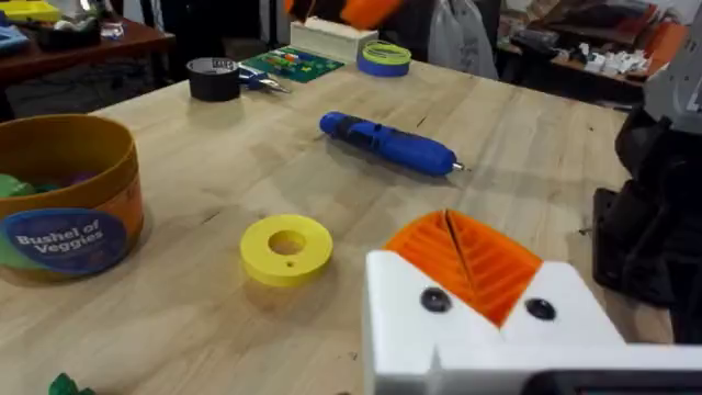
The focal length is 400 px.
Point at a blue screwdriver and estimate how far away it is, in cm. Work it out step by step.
Position in the image: (406, 148)
Edges: (320, 120), (463, 168)
Size in the image = sqrt((463 - 320)^2 + (168 - 120)^2) = 151 px
True size ≈ 21.8 cm
Depth = focal length * true size / size in the image = 400 * 21.8 / 151 = 57.7 cm
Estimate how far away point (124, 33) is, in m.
1.29
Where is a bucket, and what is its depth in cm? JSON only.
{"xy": [71, 225], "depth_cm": 30.7}
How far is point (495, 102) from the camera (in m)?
0.80
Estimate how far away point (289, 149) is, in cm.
57.1
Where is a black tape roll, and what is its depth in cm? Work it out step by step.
Position in the image: (213, 71)
Edges: (189, 80), (238, 80)
Size in the image = 238 - 189 = 49 px
True size ≈ 8.0 cm
Depth = focal length * true size / size in the image = 400 * 8.0 / 49 = 65.3 cm
